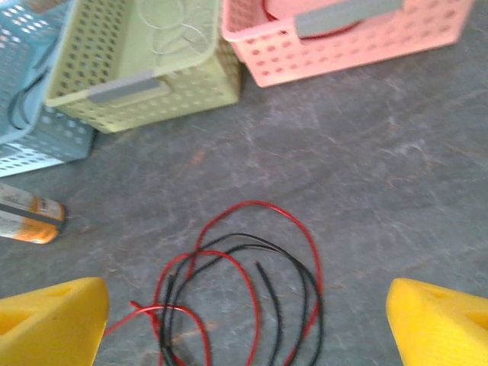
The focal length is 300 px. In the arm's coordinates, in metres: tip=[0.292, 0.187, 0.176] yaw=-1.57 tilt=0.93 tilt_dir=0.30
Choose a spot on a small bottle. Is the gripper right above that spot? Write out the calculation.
Small bottle: pixel (33, 219)
Going straight down, the gripper lands at: (325, 304)
Gap right in the image ~ -0.298 m
Gap up in the image ~ 0.089 m
Image right, in the arm's axes = (cos(yaw), sin(yaw)) = (cos(-1.57), sin(-1.57)) = (0.001, -1.000)
Image up, in the arm's axes = (-sin(yaw), cos(yaw)) = (1.000, 0.001)
Move = gap right * image right + gap up * image up = -0.298 * (0.001, -1.000) + 0.089 * (1.000, 0.001) = (0.089, 0.298) m
Target = tip + move = (0.292, 0.187) + (0.089, 0.298) = (0.381, 0.485) m
Length of the move = sqrt(0.089**2 + 0.298**2) = 0.311 m
Lined up (within 0.02 m)? 0.311 >= 0.02, so no
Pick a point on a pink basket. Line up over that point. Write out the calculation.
Pink basket: pixel (280, 51)
Going straight down, the gripper lands at: (325, 304)
Gap right in the image ~ -0.009 m
Gap up in the image ~ 0.216 m
Image right, in the arm's axes = (cos(yaw), sin(yaw)) = (cos(-1.57), sin(-1.57)) = (0.001, -1.000)
Image up, in the arm's axes = (-sin(yaw), cos(yaw)) = (1.000, 0.001)
Move = gap right * image right + gap up * image up = -0.009 * (0.001, -1.000) + 0.216 * (1.000, 0.001) = (0.216, 0.009) m
Target = tip + move = (0.292, 0.187) + (0.216, 0.009) = (0.508, 0.196) m
Length of the move = sqrt(0.216**2 + 0.009**2) = 0.216 m
Lined up to begin with (within 0.02 m)? 0.216 >= 0.02, so no
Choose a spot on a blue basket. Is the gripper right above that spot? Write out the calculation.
Blue basket: pixel (40, 137)
Going straight down, the gripper lands at: (325, 304)
Gap right in the image ~ -0.284 m
Gap up in the image ~ 0.175 m
Image right, in the arm's axes = (cos(yaw), sin(yaw)) = (cos(-1.57), sin(-1.57)) = (0.001, -1.000)
Image up, in the arm's axes = (-sin(yaw), cos(yaw)) = (1.000, 0.001)
Move = gap right * image right + gap up * image up = -0.284 * (0.001, -1.000) + 0.175 * (1.000, 0.001) = (0.175, 0.284) m
Target = tip + move = (0.292, 0.187) + (0.175, 0.284) = (0.467, 0.471) m
Length of the move = sqrt(0.175**2 + 0.284**2) = 0.334 m
Lined up (within 0.02 m)? 0.334 >= 0.02, so no
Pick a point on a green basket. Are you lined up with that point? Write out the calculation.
Green basket: pixel (188, 84)
Going straight down, the gripper lands at: (325, 304)
Gap right in the image ~ -0.103 m
Gap up in the image ~ 0.203 m
Image right, in the arm's axes = (cos(yaw), sin(yaw)) = (cos(-1.57), sin(-1.57)) = (0.001, -1.000)
Image up, in the arm's axes = (-sin(yaw), cos(yaw)) = (1.000, 0.001)
Move = gap right * image right + gap up * image up = -0.103 * (0.001, -1.000) + 0.203 * (1.000, 0.001) = (0.203, 0.103) m
Target = tip + move = (0.292, 0.187) + (0.203, 0.103) = (0.495, 0.290) m
Length of the move = sqrt(0.203**2 + 0.103**2) = 0.228 m
Lined up (within 0.02 m)? 0.228 >= 0.02, so no
